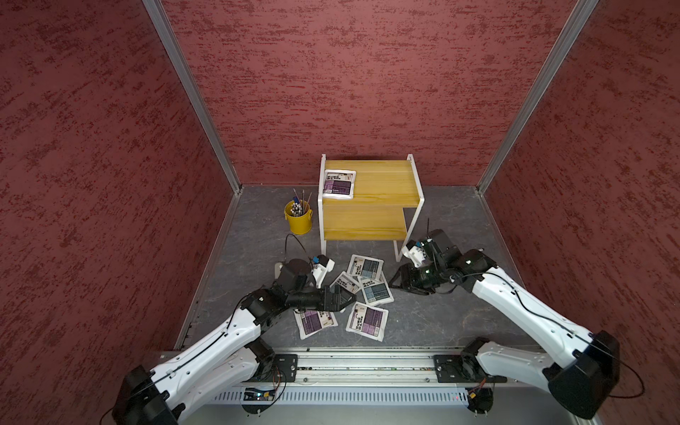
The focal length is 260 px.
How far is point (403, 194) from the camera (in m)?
0.746
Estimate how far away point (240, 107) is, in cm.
96.6
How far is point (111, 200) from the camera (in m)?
0.605
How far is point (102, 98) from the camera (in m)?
0.587
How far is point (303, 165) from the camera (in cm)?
117.6
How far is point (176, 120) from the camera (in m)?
0.834
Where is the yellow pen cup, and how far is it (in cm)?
(301, 225), 102.7 cm
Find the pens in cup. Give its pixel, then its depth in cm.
(298, 209), 92.5 cm
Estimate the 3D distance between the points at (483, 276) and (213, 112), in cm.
104.8
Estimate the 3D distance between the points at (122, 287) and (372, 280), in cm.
71.2
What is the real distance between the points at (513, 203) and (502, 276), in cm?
67.5
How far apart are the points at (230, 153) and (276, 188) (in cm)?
24.6
